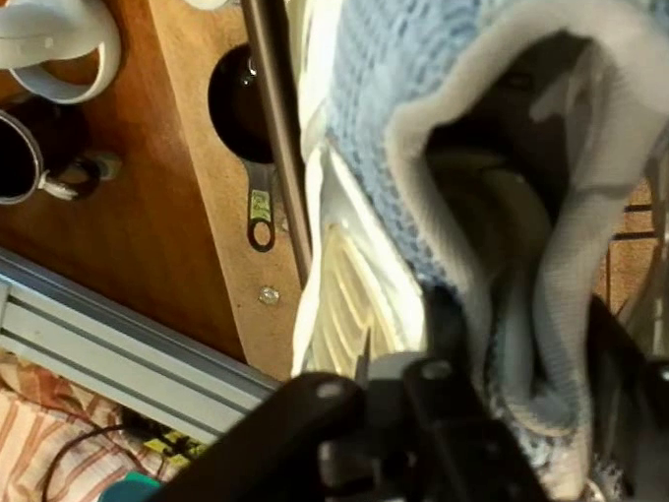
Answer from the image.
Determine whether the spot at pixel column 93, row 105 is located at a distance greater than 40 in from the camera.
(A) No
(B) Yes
A
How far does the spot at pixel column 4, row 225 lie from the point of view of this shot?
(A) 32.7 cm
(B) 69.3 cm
B
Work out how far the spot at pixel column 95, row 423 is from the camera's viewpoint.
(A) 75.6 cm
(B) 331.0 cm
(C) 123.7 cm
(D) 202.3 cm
A
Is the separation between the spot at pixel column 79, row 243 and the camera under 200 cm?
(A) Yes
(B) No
A
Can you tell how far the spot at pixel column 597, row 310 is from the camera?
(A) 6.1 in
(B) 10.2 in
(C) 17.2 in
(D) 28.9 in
A
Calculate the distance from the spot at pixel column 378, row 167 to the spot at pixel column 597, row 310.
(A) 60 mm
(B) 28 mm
A
